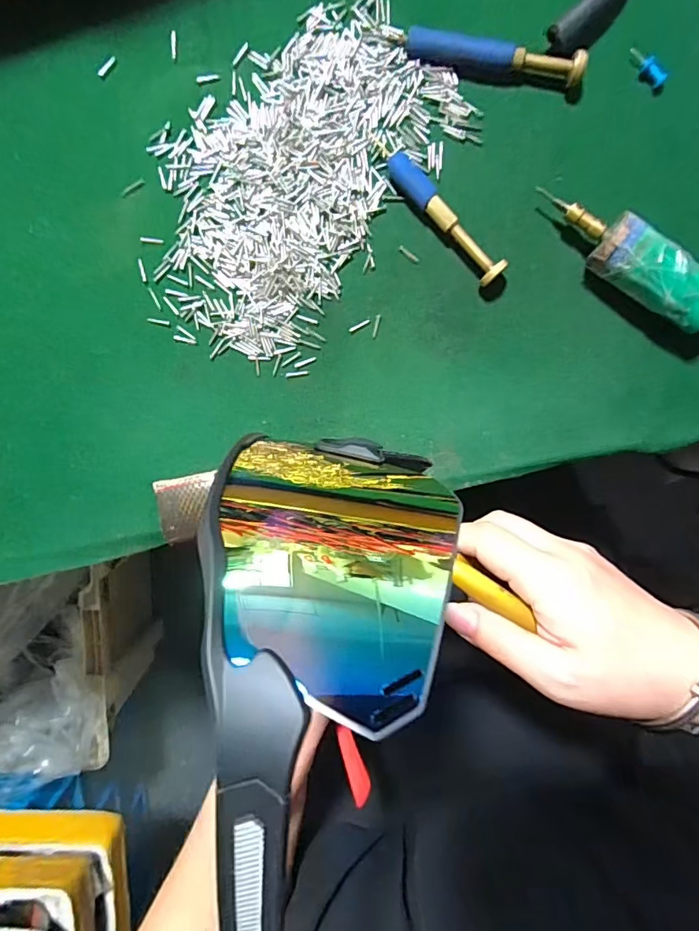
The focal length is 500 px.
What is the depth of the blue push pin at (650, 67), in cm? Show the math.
Endpoints: (631, 48), (662, 89)
True size ≈ 2.6 cm
Size in the image = √((662 − 631)² + (89 − 48)²) = 51 px
Depth = focal length × true size ÷ size in the image = 500 × 2.6 ÷ 51 = 25.5 cm
